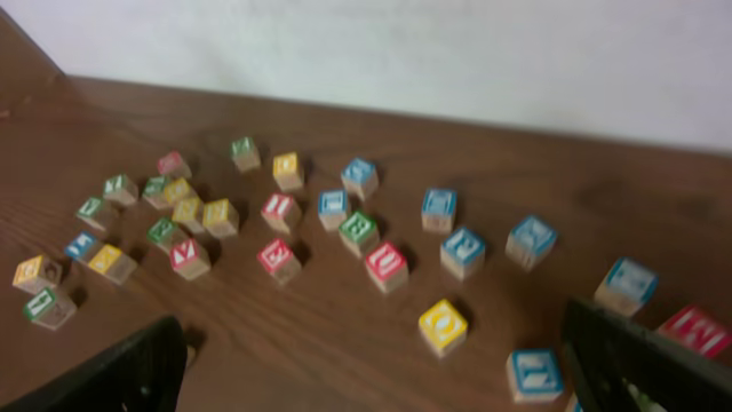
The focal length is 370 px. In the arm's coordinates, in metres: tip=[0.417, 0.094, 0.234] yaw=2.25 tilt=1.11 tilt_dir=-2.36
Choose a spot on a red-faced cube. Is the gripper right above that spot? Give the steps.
Red-faced cube: at (278, 259)
Going straight down, the gripper lands: below the picture
Offset right in the picture ≈ -0.131 m
Offset up in the picture ≈ 0.156 m
Picture right, in the arm's axes = (cos(yaw), sin(yaw)) = (cos(2.25), sin(2.25)) = (-0.628, 0.778)
Picture up, in the arm's axes = (-sin(yaw), cos(yaw)) = (-0.778, -0.628)
Move = offset right × picture right + offset up × picture up = -0.131 × (-0.628, 0.778) + 0.156 × (-0.778, -0.628) = (-0.039, -0.200) m
Target = tip + move = (0.417, 0.094) + (-0.039, -0.200) = (0.378, -0.106) m
Distance to move = √((-0.039)² + (-0.200)²) = 0.204 m
Lined up (within 0.02 m)? 0.204 ≥ 0.02, so no
